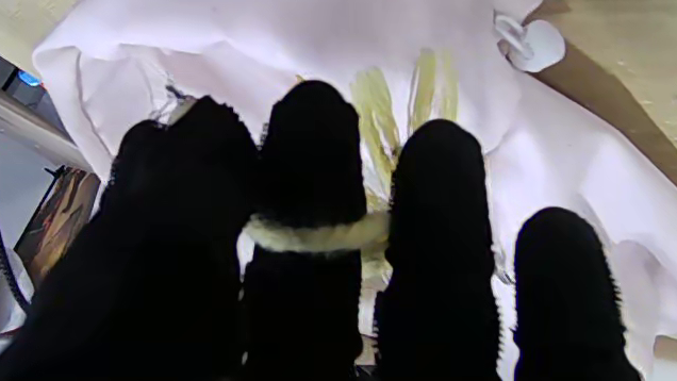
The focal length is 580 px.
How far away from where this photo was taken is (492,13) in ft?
0.72

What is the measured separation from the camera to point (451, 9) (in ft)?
0.70

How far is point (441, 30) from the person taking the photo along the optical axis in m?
0.21

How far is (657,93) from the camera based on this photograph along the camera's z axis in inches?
9.92

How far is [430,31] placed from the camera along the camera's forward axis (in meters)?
0.21

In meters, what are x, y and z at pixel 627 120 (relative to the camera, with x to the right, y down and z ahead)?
(0.135, -0.033, 0.283)

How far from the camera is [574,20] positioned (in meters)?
0.23

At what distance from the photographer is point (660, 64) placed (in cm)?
23.6

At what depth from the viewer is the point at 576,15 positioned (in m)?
0.23

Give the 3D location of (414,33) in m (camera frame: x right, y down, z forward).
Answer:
(0.028, -0.058, 0.215)

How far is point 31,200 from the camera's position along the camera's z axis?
341.7cm
